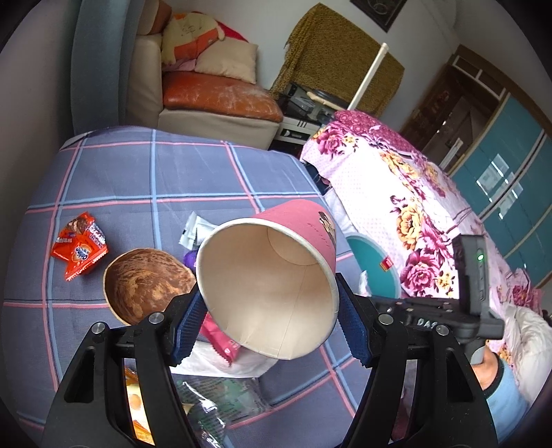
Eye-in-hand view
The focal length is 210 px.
| true distance the point at (218, 281) to the point at (426, 154) | 430.5 cm |
| the point at (218, 281) depth estimate | 10.7 cm |
| farthest of the point at (247, 263) and the point at (426, 154) | the point at (426, 154) |
| far object the point at (414, 151) vs the point at (404, 258) | the point at (414, 151) |
| nearest pick (the point at (186, 306), the point at (212, 62)) | the point at (186, 306) |
